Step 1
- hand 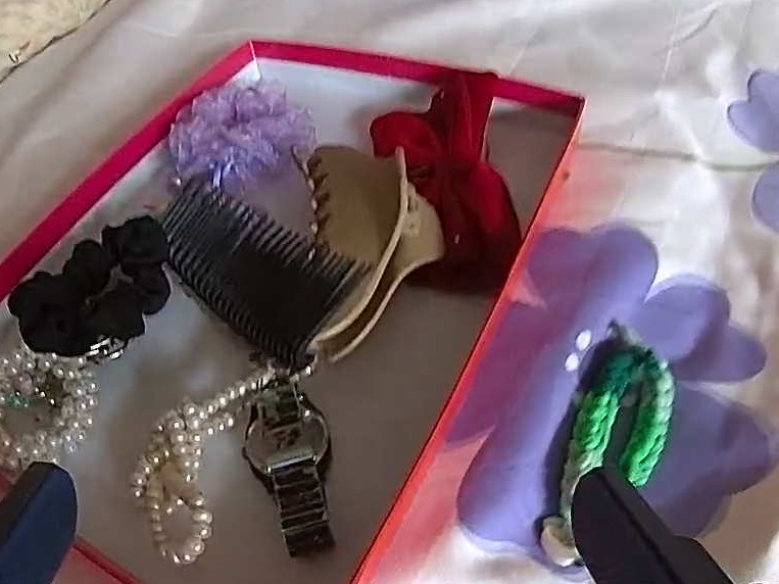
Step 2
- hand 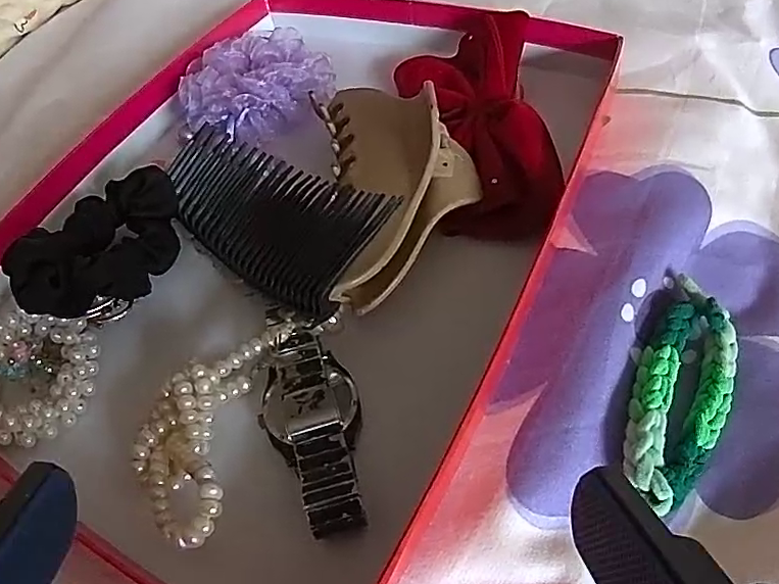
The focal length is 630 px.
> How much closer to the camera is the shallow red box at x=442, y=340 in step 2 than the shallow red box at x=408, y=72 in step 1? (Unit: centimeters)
13.7 centimetres
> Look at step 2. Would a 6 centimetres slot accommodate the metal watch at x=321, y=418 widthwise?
yes
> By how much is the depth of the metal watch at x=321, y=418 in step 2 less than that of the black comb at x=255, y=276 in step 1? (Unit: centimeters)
7.1 centimetres
